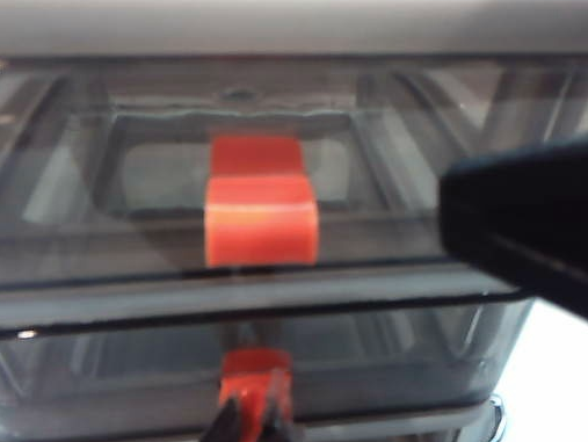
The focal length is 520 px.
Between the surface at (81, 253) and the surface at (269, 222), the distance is 4 centimeters.
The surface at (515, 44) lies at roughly 7 centimeters from the camera.
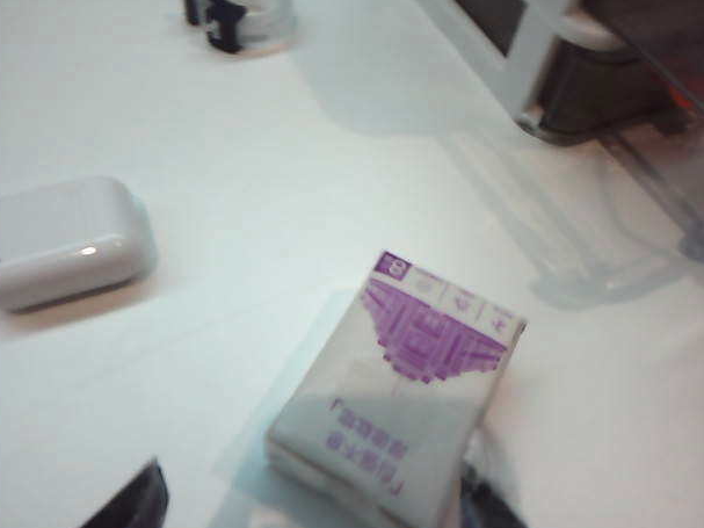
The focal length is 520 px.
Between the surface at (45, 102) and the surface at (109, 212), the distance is 9 centimeters.
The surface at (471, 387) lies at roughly 15 centimeters from the camera.
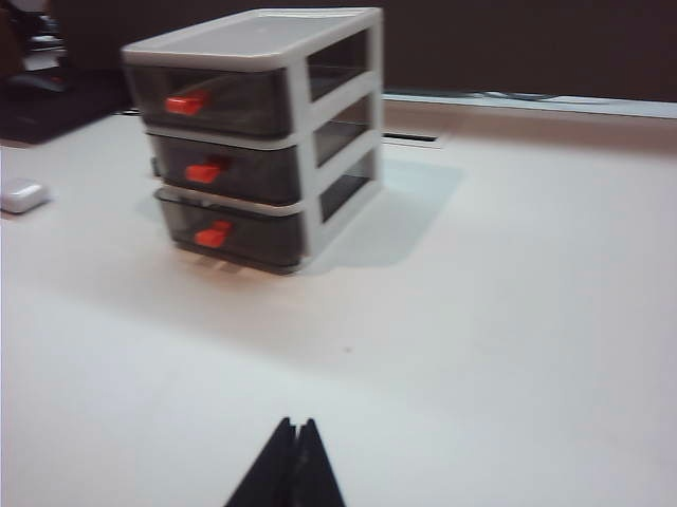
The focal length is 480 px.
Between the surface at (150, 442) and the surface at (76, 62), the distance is 92 centimeters.
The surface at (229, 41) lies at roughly 32 centimeters from the camera.
